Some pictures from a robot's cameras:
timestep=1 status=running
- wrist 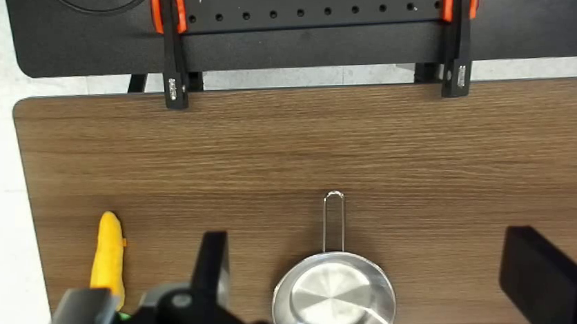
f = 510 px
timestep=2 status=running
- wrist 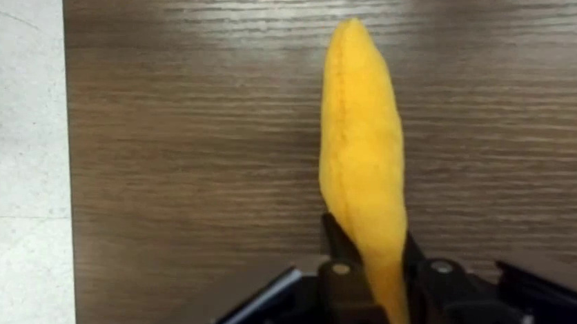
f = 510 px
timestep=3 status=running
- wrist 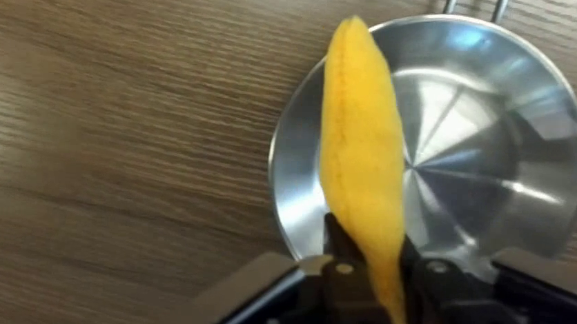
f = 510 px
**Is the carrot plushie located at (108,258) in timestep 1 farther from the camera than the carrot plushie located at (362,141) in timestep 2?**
yes

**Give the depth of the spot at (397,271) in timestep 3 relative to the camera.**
roughly 0.145 m

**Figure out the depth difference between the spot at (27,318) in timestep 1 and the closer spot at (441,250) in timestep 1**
roughly 0.807 m

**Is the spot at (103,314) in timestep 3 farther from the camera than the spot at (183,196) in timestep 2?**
yes

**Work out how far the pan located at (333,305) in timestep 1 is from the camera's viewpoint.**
roughly 0.577 m

